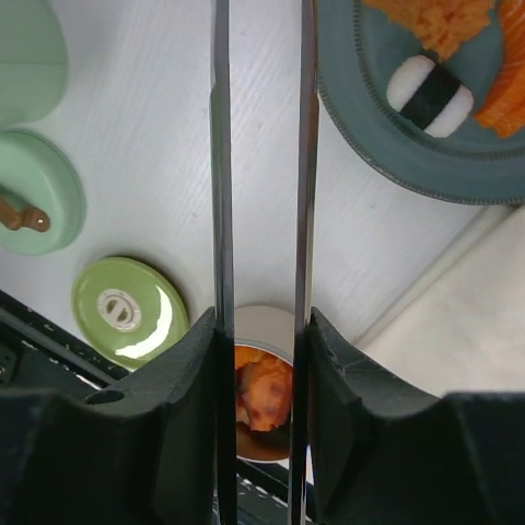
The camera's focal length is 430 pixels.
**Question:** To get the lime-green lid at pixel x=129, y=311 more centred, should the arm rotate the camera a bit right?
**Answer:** No

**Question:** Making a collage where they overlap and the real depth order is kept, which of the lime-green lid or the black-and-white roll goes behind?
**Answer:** The lime-green lid

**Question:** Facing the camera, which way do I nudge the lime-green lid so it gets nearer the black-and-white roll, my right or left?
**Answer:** Left

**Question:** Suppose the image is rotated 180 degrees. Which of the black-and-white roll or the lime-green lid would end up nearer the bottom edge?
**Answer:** The black-and-white roll

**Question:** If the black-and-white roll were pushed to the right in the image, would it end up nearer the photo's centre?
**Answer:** No

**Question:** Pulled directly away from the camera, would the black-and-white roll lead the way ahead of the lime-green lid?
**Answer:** No

